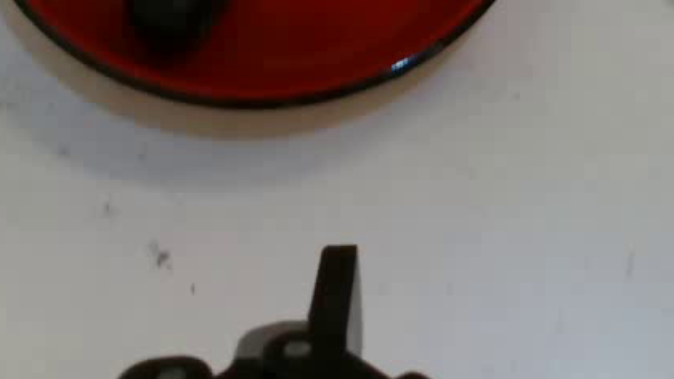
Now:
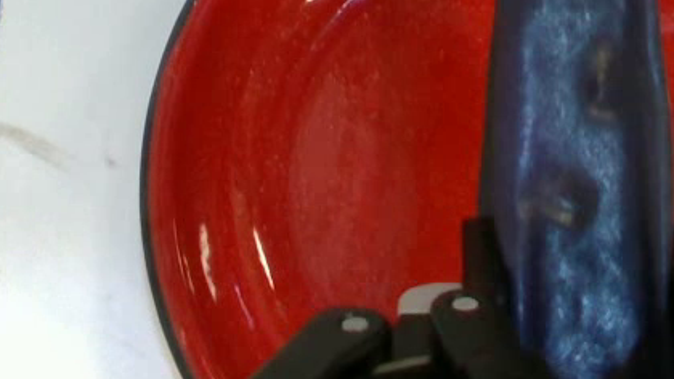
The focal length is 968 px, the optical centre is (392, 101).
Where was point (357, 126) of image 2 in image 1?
out of view
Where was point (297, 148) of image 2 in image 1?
out of view
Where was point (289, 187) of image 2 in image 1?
out of view
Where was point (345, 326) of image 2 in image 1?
on the gripper
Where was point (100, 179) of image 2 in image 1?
out of view
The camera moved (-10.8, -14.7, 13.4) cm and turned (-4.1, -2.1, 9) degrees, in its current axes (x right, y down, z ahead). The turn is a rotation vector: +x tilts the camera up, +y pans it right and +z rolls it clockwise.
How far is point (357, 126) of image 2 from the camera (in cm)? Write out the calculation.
Match in image 1: out of view, so can't triangulate
Depth ≈ 31.0 cm
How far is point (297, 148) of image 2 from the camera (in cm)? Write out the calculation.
Match in image 1: out of view, so can't triangulate
Depth ≈ 30.8 cm
